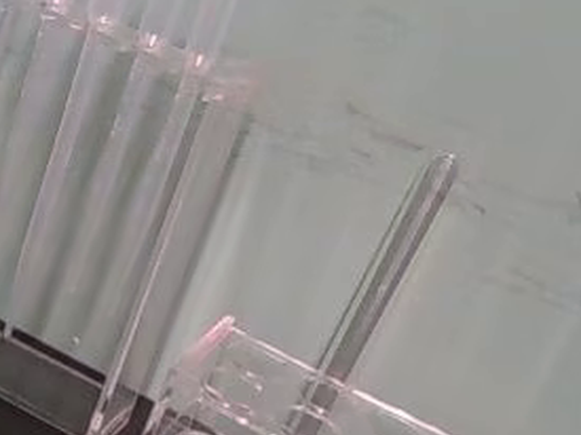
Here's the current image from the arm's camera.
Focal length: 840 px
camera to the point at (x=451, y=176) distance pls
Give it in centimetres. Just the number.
37.9
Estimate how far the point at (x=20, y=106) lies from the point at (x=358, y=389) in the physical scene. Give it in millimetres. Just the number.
220
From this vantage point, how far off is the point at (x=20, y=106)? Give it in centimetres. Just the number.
41.5
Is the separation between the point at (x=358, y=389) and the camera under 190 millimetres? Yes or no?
No.
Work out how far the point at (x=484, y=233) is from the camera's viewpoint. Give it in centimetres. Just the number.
37.9
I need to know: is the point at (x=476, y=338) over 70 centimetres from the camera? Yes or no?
No.
